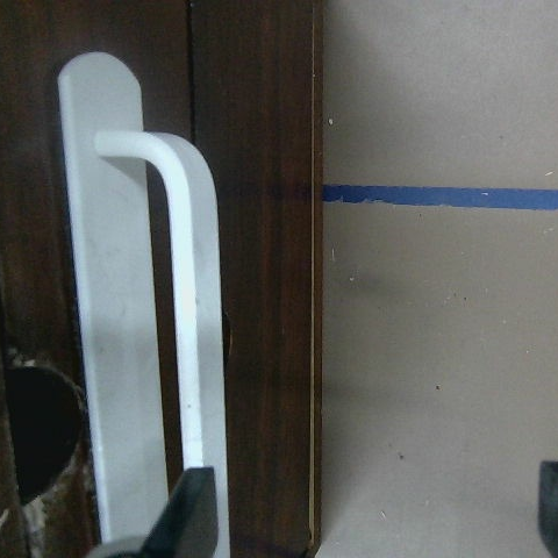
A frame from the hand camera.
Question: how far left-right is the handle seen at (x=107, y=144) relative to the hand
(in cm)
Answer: left: 7.4

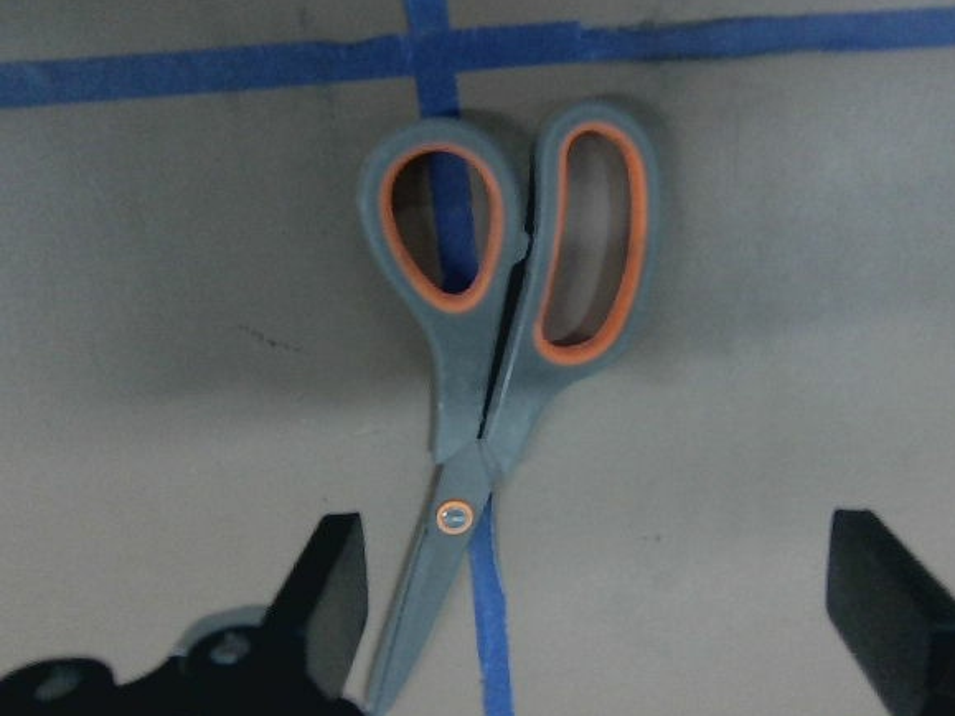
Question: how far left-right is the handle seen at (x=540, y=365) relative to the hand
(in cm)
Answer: left: 1.3

